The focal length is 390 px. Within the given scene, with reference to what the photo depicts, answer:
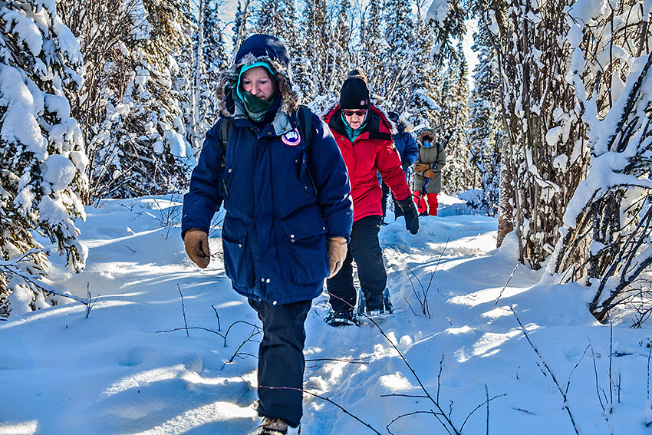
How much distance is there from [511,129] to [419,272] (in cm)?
179

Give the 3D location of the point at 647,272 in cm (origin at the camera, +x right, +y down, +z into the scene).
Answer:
(283, 49, 348)

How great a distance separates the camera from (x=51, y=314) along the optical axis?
2568 millimetres

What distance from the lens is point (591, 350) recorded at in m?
2.06

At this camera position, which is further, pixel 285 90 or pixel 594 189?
pixel 594 189

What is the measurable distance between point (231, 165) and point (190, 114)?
1135 centimetres

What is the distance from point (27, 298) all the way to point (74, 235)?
0.54m

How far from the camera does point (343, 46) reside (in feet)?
46.8

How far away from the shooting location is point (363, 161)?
3395 mm

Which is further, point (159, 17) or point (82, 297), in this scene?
point (159, 17)

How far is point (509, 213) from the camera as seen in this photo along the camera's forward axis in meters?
5.07

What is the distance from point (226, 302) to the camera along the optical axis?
3.47m

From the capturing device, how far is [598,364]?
79.3 inches

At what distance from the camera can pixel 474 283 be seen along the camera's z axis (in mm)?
3881

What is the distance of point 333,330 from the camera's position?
3.28m

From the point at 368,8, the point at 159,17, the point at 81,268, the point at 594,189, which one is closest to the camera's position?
the point at 594,189

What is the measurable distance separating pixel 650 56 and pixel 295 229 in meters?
2.40

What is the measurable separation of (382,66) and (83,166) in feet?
43.9

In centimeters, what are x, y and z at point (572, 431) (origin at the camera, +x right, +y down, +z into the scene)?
(97, 84, 156)

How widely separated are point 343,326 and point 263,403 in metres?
1.51

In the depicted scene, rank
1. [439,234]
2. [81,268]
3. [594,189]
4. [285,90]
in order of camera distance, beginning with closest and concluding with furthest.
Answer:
[285,90] → [594,189] → [81,268] → [439,234]

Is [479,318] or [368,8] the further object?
[368,8]

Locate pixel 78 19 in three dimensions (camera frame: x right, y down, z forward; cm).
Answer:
(-339, -271, 541)
